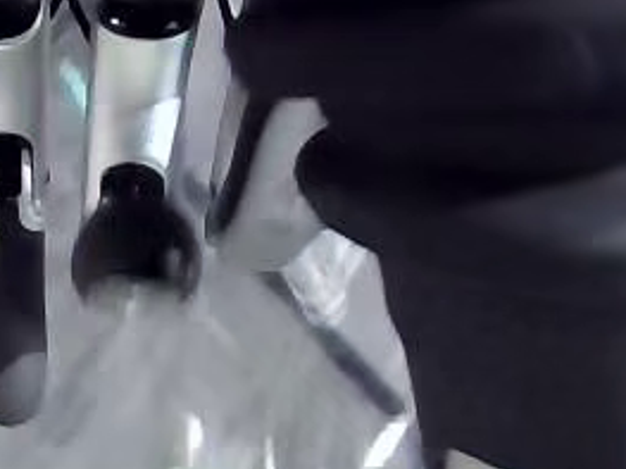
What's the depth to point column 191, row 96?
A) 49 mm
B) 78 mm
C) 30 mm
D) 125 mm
D) 125 mm
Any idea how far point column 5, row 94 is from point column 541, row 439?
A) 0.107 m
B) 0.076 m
A) 0.107 m
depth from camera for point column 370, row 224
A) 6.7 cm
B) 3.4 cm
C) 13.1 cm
A) 6.7 cm
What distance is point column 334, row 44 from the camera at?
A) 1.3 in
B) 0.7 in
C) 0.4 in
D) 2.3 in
D) 2.3 in
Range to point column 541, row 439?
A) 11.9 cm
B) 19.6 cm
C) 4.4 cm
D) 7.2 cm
D) 7.2 cm
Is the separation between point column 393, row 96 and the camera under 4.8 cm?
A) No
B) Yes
A) No
